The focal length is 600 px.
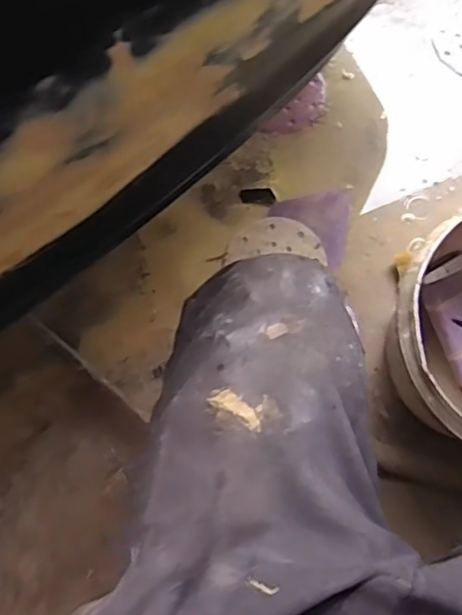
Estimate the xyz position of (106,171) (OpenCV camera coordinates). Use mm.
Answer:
(-87, -97, 423)

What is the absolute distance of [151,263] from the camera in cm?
89.4

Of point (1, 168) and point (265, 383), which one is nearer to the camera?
point (1, 168)

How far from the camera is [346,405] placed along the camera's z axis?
525mm

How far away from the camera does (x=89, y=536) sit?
2.727 ft

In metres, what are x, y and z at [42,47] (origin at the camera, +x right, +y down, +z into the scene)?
(-0.094, -0.130, 0.292)

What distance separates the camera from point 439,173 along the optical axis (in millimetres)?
893

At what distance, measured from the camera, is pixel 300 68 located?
0.525 meters

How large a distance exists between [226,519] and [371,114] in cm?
68.1

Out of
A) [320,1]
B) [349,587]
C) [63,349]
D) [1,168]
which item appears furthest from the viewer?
[63,349]

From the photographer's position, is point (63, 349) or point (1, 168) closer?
point (1, 168)

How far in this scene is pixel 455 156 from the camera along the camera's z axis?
2.925 ft

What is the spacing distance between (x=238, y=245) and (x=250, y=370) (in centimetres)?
41.7

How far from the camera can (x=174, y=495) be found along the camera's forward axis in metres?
0.459

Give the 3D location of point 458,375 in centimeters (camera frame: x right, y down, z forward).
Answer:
(28.9, 8.5, 75.3)

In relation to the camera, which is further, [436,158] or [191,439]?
[436,158]

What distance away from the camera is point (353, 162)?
0.894 metres

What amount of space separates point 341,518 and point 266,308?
0.569 feet

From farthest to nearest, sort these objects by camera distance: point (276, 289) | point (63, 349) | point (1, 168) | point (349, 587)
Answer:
point (63, 349) > point (276, 289) > point (349, 587) > point (1, 168)

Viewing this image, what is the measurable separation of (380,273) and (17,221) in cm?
58.5

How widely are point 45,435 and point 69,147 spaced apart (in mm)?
571

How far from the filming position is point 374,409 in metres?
0.832

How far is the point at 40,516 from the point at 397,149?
2.372 ft
